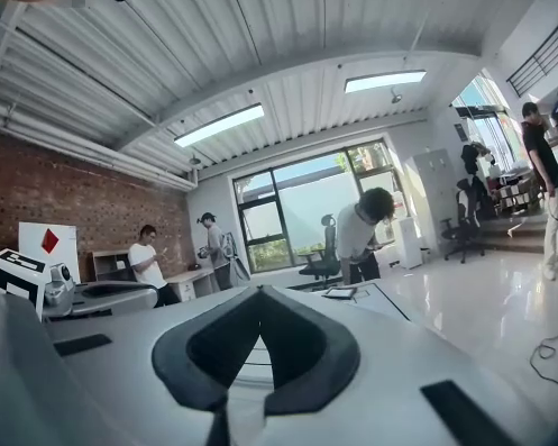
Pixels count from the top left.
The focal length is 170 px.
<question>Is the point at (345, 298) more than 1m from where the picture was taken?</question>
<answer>no</answer>
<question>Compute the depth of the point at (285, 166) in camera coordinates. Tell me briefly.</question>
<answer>3.66m.</answer>
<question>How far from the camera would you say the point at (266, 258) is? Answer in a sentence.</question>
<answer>Its depth is about 3.66m.</answer>
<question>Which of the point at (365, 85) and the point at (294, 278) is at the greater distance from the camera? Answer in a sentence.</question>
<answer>The farther one is the point at (294, 278).</answer>
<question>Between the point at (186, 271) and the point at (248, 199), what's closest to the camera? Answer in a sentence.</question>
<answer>The point at (186, 271) is nearer.</answer>
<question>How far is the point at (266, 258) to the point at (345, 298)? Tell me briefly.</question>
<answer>approx 2.97m</answer>
